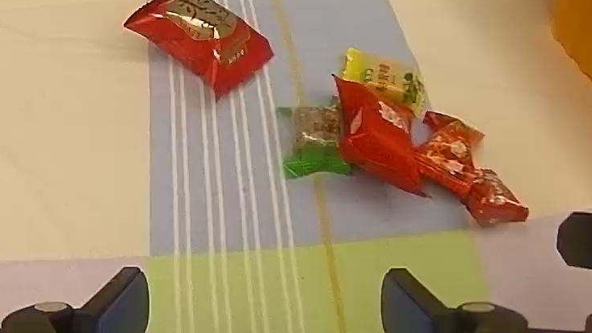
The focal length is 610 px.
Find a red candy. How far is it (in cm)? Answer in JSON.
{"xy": [182, 21], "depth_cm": 28.4}
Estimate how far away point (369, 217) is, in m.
0.27
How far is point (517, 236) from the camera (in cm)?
27.2
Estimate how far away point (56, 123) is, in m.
0.27
